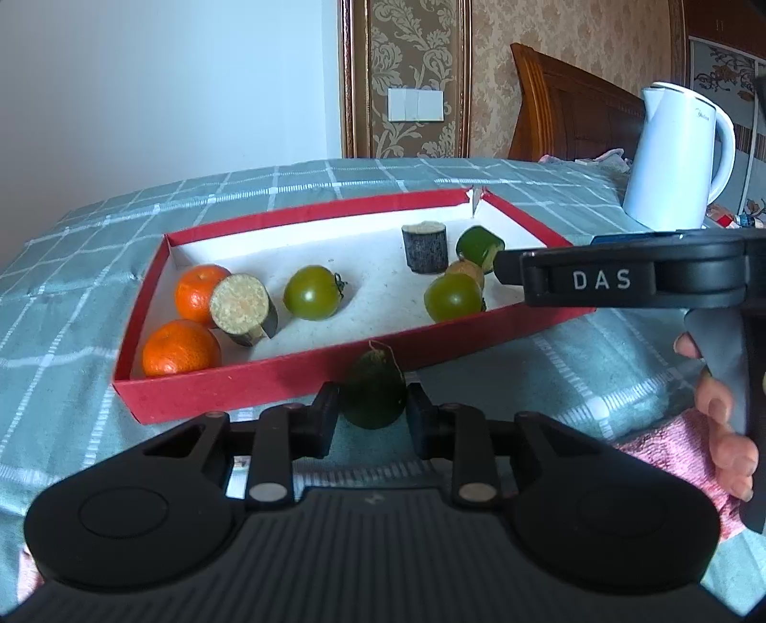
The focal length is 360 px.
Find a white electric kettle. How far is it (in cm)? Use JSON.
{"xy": [669, 195], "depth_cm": 36.7}
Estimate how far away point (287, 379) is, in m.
0.16
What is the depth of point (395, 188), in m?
0.48
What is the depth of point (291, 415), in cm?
9.8
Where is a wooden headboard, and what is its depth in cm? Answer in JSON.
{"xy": [573, 113], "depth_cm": 105.0}
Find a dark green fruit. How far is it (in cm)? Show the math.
Pixel: (312, 295)
Edge pixels: (304, 319), (322, 266)
Size in pixels = √((322 - 304)² + (319 - 266)²) = 56 px
True size ≈ 3.4 cm
Distance = focal length · true size / size in pixels = 360 · 3.4 / 56 = 21.9 cm
